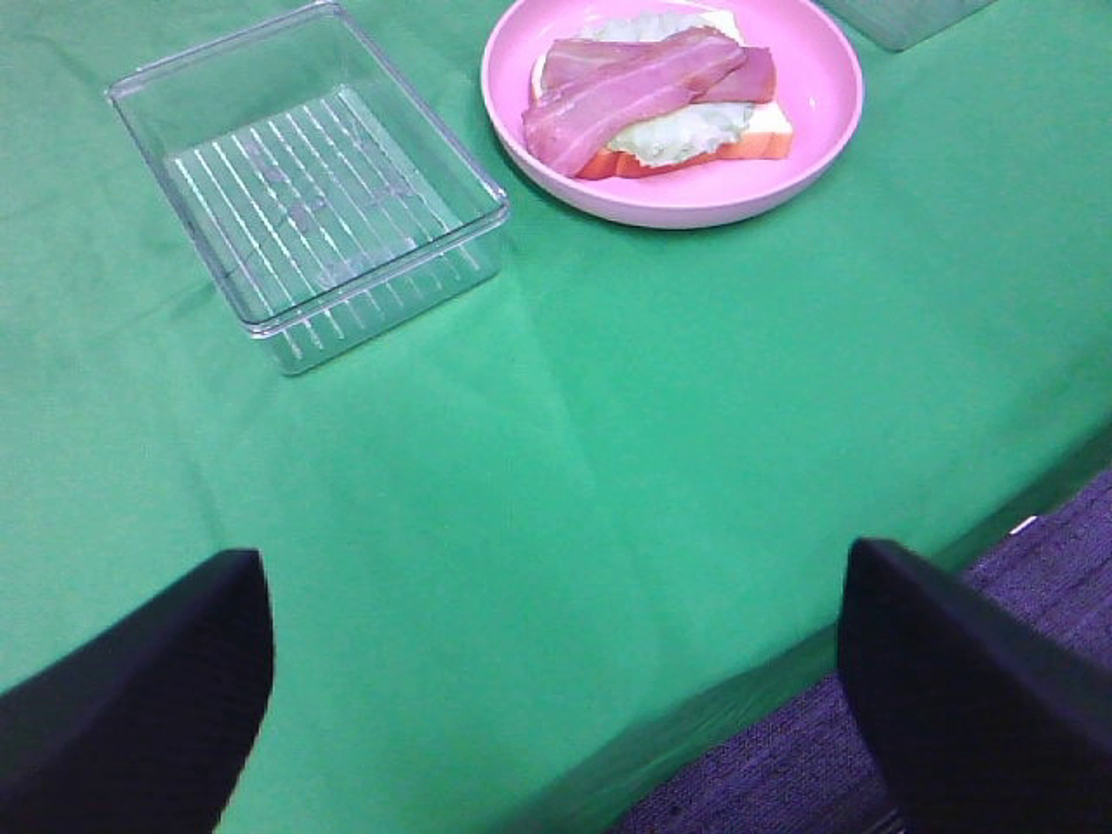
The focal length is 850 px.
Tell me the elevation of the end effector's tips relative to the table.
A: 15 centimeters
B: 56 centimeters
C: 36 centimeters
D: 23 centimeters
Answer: D
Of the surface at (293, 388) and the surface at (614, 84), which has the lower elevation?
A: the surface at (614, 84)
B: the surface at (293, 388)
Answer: B
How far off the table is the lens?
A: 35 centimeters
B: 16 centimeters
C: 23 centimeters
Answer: A
